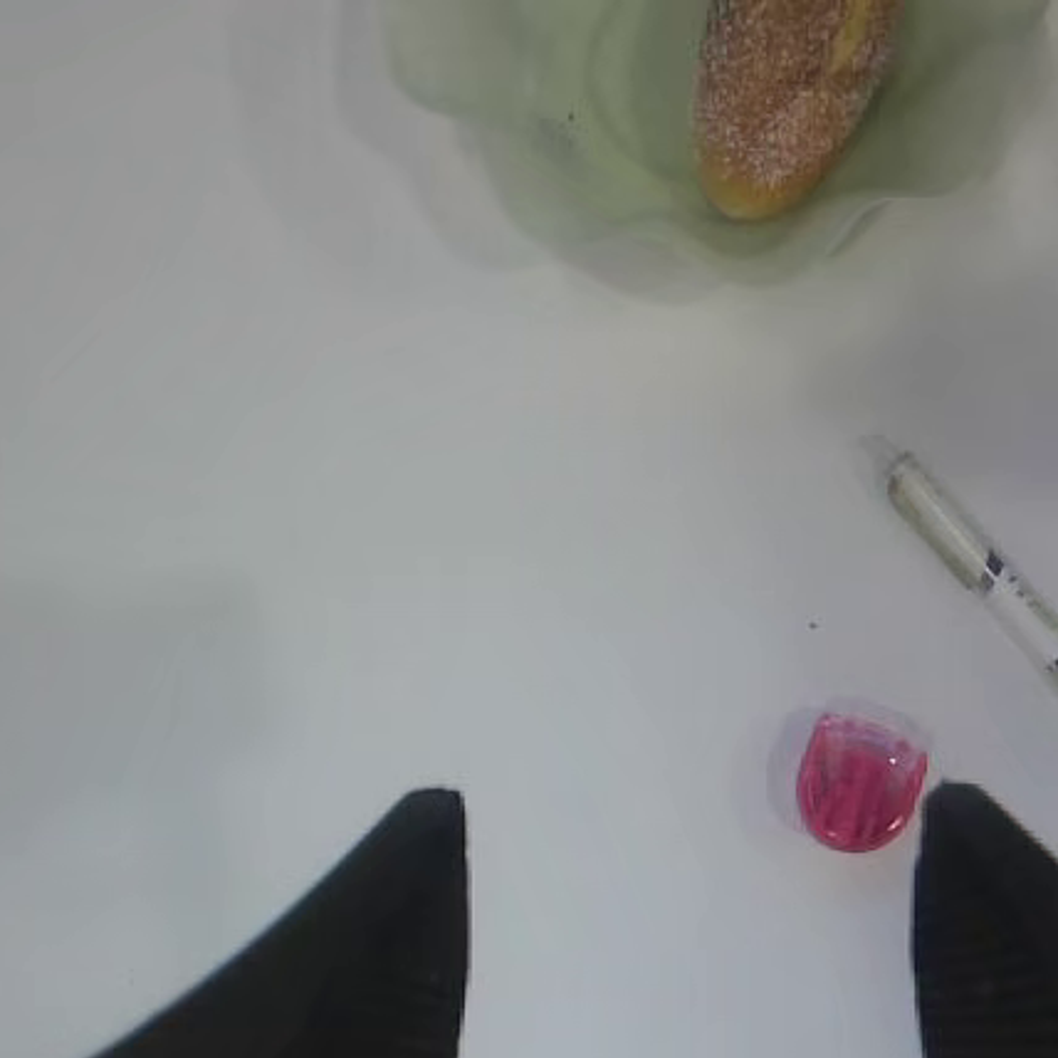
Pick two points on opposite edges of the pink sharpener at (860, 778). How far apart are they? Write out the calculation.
Physical size ≈ 4.3 cm
Edge pixels: (837, 850), (879, 723)
Apparent size = √((879 - 837)² + (850 - 723)²) = 134 px
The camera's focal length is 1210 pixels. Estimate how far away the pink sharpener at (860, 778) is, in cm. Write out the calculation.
Distance from the camera = focal length × physical size / apparent size = 1210 × 4.3 / 134 = 38.8 cm
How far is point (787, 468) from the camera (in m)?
0.42
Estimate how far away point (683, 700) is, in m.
0.40
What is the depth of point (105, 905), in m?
0.39
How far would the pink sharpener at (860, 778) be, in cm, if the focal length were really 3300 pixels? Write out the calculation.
Distance from the camera = focal length × physical size / apparent size = 3300 × 4.3 / 134 = 105.9 cm
